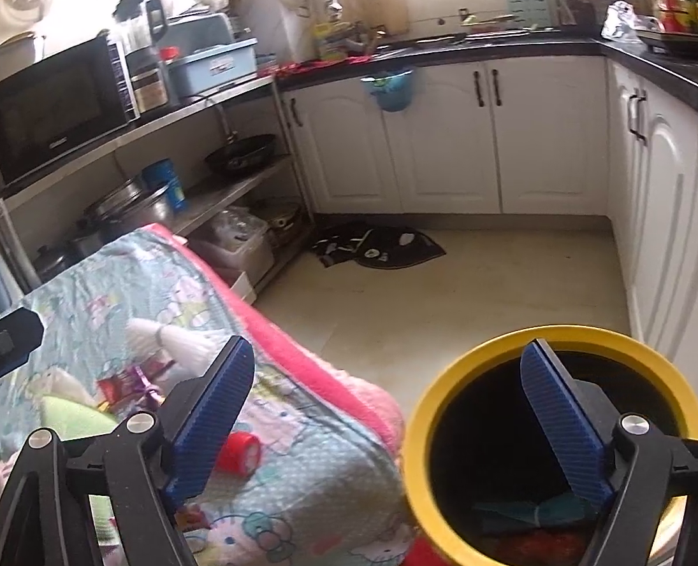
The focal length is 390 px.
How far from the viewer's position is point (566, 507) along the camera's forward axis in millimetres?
365

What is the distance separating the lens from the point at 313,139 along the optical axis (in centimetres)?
156.2

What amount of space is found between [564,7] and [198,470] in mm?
1835

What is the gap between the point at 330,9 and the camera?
1.374 m

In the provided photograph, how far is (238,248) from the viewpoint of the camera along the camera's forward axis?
1346 millimetres

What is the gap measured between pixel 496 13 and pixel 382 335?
1451 millimetres

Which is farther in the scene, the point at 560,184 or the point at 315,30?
the point at 315,30

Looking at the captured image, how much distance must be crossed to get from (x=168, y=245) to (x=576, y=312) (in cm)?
108.3

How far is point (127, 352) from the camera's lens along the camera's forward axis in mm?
434

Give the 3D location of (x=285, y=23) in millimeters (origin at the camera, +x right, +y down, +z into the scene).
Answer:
(-333, -1221, 1558)

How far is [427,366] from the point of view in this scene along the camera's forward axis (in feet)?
3.463

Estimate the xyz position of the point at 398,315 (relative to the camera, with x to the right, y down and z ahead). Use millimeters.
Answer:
(159, 105, 1255)

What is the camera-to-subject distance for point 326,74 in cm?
134.3

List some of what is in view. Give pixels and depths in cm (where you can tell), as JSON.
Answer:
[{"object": "yellow-rimmed bin", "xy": [423, 460], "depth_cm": 30.3}, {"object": "dark mat", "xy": [378, 247], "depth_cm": 158.3}, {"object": "microwave", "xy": [53, 110]}, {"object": "teal wrapper", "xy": [525, 514], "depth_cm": 38.4}]

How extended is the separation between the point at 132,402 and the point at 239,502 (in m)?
0.193

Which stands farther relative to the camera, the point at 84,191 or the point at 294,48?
the point at 294,48

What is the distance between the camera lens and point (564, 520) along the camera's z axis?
1.159ft

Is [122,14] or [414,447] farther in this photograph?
[122,14]
